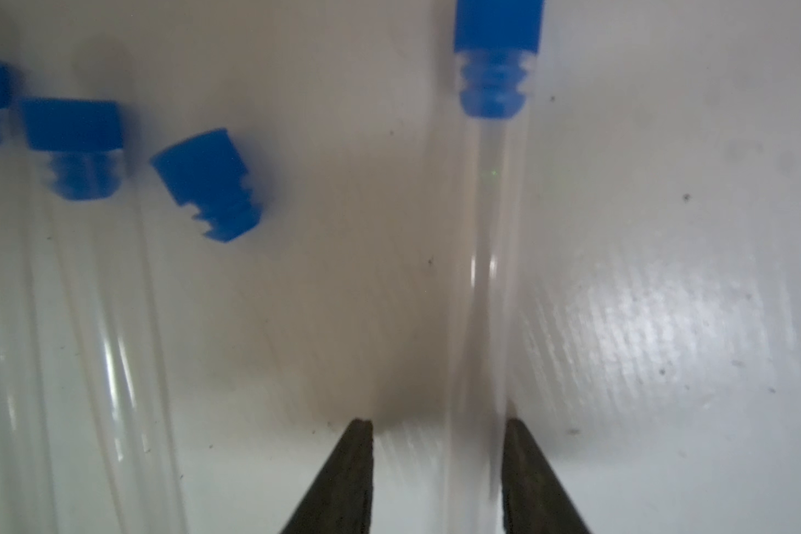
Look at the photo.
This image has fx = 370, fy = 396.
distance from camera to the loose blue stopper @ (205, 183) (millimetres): 77
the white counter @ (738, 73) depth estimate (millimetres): 68
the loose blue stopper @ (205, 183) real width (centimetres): 1.6
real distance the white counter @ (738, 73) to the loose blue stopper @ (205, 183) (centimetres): 10.7
